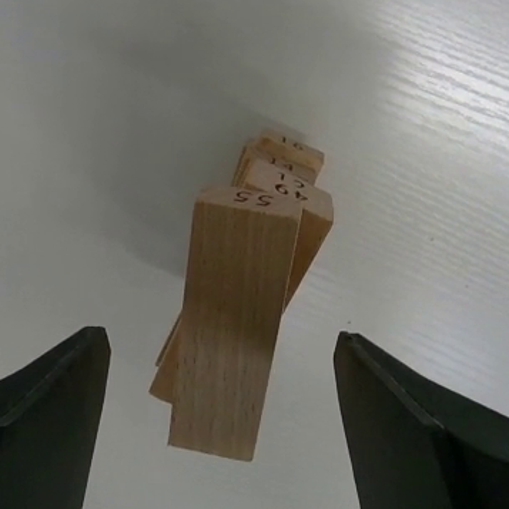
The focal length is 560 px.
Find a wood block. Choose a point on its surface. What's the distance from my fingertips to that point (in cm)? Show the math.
Where the fingertips would meet: pixel (216, 343), depth ≈ 14.9 cm
Wood block: pixel (243, 230), depth ≈ 12.5 cm
Ahead = object depth - fingertip depth = 12.5 - 14.9 = -2.4 cm
Right of the fingertips ≈ 0.6 cm
Down from the fingertips ≈ -2.9 cm
Total distance = √(ahead² + right² + down²) = √((-2.4)² + 0.6² + (-2.9)²) = 3.8 cm
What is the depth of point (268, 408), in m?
0.273
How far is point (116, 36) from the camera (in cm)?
21.2
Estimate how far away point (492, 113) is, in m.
0.202
